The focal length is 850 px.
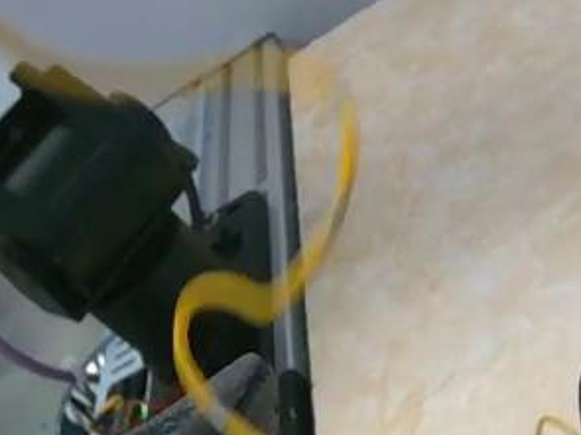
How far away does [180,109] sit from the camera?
702 millimetres

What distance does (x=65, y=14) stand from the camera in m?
0.688

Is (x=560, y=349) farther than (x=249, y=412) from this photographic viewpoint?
Yes

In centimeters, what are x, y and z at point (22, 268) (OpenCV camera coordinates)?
(-10.6, 2.1, 37.0)

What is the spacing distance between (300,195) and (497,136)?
0.130m

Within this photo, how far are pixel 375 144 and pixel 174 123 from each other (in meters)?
0.241

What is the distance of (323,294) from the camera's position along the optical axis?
43.3 cm

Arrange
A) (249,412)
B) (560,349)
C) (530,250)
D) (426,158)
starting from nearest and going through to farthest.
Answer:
(249,412) → (560,349) → (530,250) → (426,158)

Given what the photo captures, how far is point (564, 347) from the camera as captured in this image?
314mm

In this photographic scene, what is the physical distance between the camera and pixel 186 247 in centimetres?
42.2

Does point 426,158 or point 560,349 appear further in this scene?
point 426,158

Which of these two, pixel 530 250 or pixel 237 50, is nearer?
pixel 530 250

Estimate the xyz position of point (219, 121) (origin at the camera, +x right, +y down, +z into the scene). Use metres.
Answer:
(-0.048, -0.070, 0.646)

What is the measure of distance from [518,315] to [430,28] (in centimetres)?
26.8

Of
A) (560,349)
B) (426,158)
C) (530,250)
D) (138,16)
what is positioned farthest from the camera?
(138,16)

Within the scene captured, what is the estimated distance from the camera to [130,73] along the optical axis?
0.718 m

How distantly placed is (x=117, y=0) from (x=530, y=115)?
0.374 metres

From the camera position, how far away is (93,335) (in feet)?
1.752

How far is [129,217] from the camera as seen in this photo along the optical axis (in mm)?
382

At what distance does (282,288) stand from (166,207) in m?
0.086

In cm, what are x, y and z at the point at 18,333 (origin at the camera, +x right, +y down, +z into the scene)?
(-17.3, 7.7, 59.6)

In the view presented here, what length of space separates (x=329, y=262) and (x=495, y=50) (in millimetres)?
160

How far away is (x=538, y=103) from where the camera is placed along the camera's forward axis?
0.427 meters
